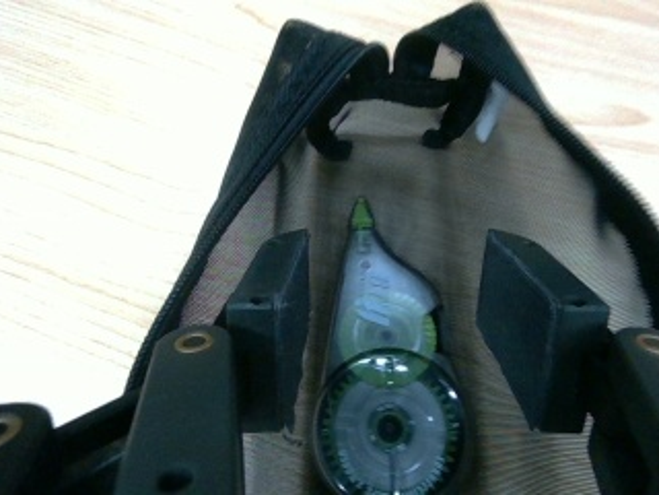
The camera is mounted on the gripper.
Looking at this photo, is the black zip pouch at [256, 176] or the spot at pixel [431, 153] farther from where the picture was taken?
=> Looks like the spot at pixel [431, 153].
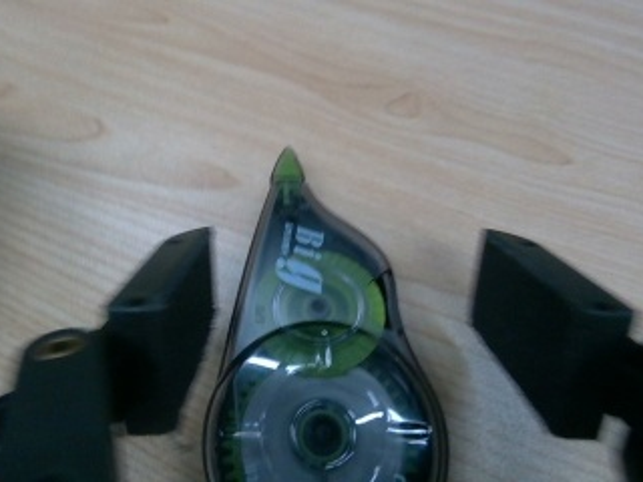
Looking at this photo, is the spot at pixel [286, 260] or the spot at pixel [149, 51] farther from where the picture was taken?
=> Looks like the spot at pixel [149, 51].
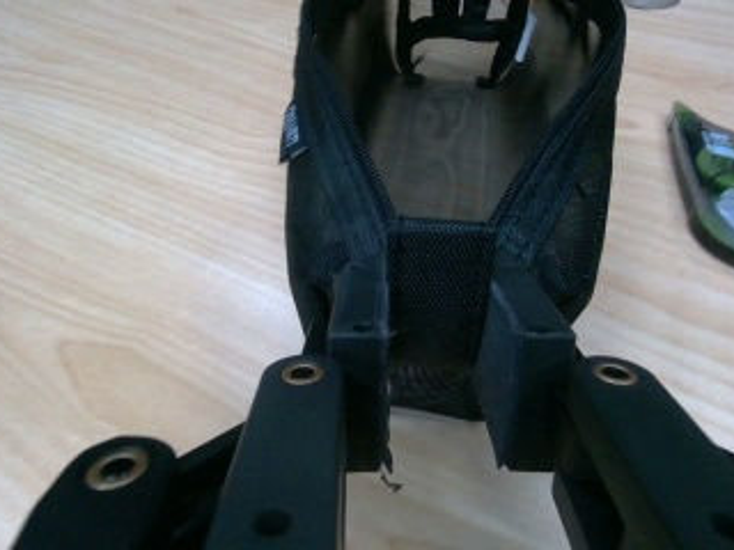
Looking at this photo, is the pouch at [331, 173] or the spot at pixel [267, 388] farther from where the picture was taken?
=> Looks like the pouch at [331, 173].
